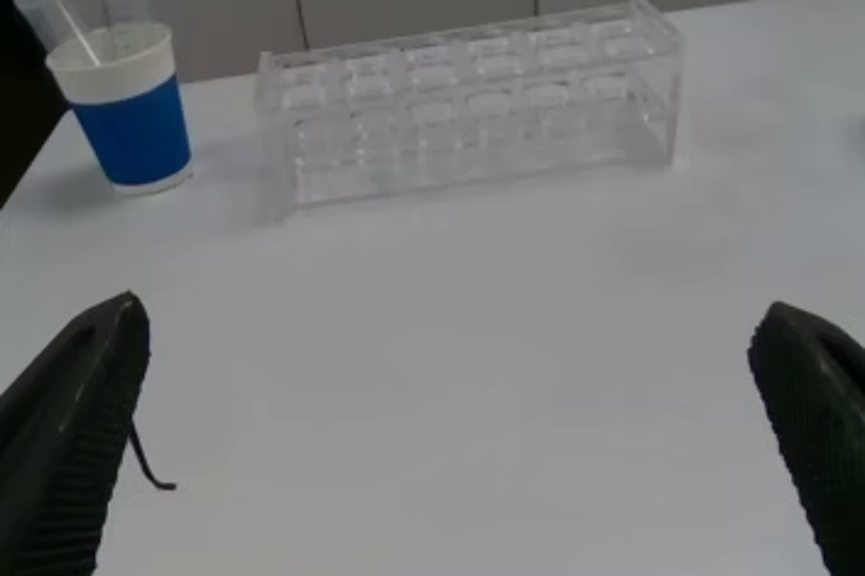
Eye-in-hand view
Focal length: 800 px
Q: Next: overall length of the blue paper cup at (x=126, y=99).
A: 10.1 centimeters
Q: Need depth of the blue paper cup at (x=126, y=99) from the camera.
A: 48.0 centimeters
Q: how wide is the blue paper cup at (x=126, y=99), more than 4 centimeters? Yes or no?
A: yes
